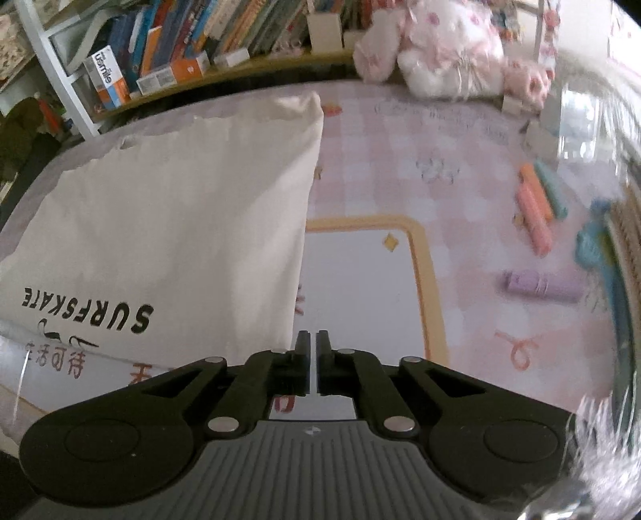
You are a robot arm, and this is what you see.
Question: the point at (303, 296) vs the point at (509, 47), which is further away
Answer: My answer is the point at (509, 47).

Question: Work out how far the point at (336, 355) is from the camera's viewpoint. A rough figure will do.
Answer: I'd say 10 cm.

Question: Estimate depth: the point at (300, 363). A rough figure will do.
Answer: The camera is 10 cm from the point at (300, 363).

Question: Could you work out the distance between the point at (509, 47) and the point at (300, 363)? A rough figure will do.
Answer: 51 cm or so.

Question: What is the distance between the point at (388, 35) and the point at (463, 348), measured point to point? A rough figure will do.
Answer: I'd say 40 cm.

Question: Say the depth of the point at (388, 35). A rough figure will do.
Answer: Somewhere near 31 cm.

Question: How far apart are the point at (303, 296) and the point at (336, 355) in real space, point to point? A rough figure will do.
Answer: My estimate is 11 cm.

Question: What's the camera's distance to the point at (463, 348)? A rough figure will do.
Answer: Depth: 17 cm.

